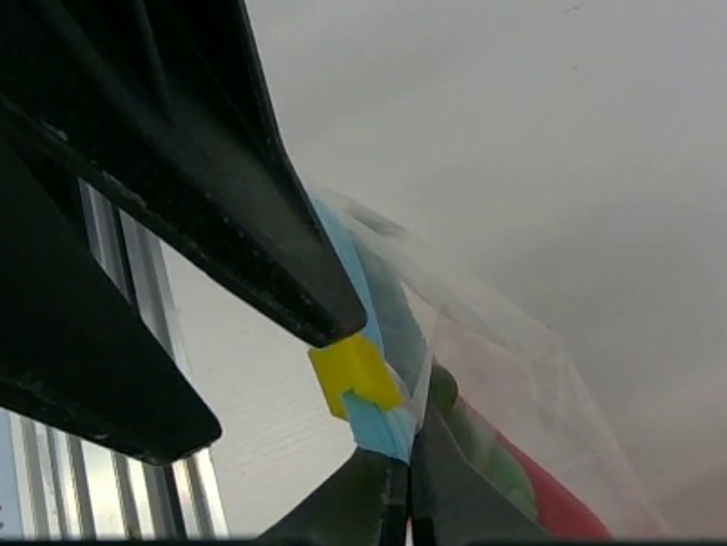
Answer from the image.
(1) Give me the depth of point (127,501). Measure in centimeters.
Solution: Approximately 43.3 centimeters
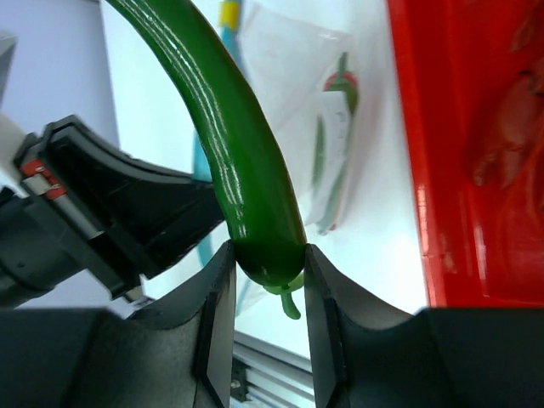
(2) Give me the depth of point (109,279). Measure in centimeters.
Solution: Approximately 18.7 centimeters
